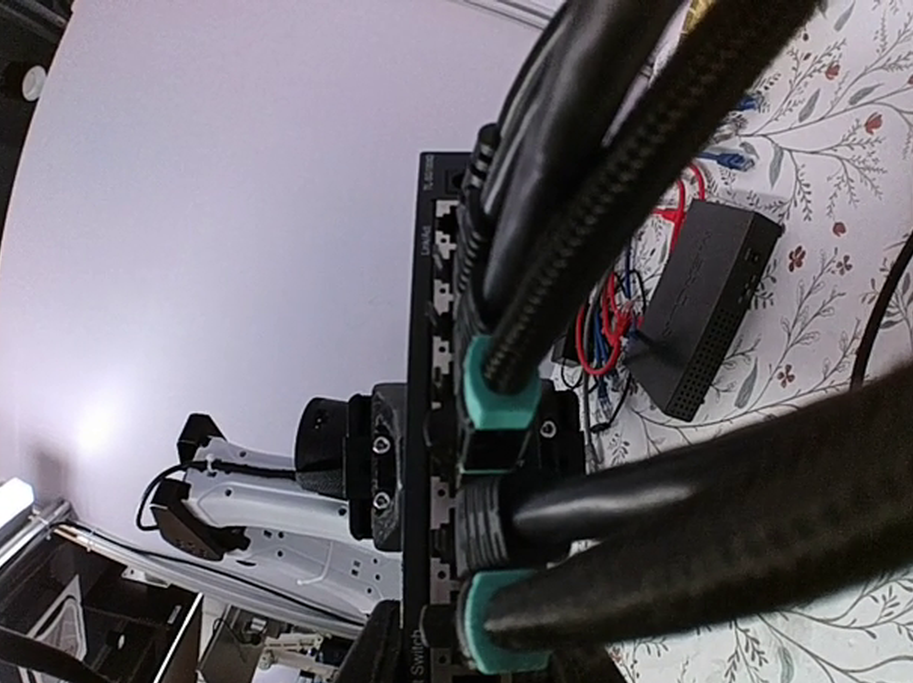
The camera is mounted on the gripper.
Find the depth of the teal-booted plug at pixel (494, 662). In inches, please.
2.1
